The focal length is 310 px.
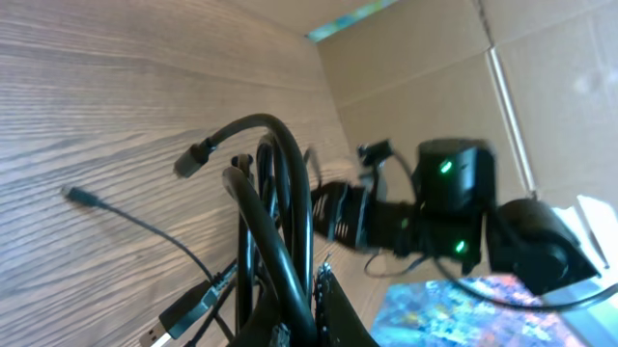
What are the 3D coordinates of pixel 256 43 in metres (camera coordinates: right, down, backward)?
(-0.114, -0.276, -0.664)

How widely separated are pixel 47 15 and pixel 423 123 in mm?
811

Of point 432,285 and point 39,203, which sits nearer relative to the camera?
point 39,203

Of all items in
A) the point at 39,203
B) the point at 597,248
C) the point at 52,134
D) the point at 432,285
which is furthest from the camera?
the point at 432,285

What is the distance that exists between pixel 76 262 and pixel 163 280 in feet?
0.305

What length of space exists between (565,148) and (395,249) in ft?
2.240

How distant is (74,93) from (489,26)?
867 mm

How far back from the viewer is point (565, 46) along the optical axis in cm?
71.3

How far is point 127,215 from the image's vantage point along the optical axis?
1.115 ft

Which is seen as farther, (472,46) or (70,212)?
(472,46)

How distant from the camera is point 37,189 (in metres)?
0.277

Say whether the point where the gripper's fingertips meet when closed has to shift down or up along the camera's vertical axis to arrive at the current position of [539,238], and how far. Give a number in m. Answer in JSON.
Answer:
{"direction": "down", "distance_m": 0.022}

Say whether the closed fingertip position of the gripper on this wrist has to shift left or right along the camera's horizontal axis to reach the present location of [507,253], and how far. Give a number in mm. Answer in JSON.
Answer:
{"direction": "right", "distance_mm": 179}

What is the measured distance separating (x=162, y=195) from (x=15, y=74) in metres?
0.177

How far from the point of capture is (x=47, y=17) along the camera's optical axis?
321 mm

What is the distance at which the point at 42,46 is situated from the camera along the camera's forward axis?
0.310 metres

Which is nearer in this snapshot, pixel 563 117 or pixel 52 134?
pixel 52 134

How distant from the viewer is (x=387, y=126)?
92.4 cm

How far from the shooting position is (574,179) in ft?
2.465

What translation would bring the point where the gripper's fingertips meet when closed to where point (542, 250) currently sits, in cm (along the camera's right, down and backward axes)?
(20.0, 3.2, -17.0)

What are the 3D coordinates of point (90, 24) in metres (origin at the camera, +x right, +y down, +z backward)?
(-0.254, -0.173, -0.359)

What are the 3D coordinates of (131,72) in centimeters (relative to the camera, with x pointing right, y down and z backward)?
(-22.3, -12.7, -38.9)

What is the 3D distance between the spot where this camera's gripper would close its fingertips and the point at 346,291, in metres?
0.681

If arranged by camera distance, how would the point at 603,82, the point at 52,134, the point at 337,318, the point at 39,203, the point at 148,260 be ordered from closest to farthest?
the point at 337,318 < the point at 39,203 < the point at 52,134 < the point at 148,260 < the point at 603,82

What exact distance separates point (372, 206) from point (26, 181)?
326 mm

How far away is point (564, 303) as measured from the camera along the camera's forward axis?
28.5 centimetres

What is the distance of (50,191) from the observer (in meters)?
0.285
